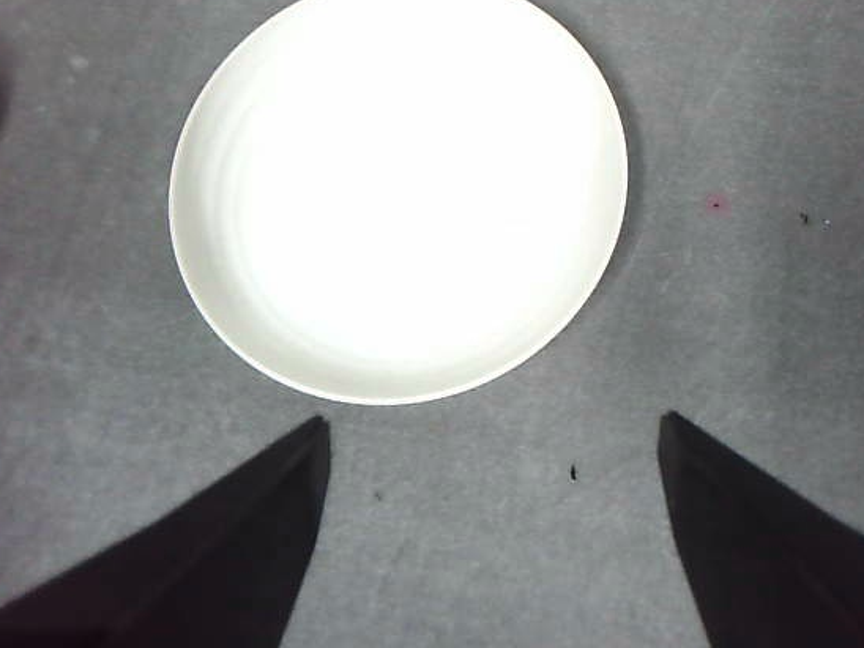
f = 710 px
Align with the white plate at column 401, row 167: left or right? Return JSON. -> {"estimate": "left"}
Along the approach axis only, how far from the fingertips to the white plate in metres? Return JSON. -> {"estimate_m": 0.226}
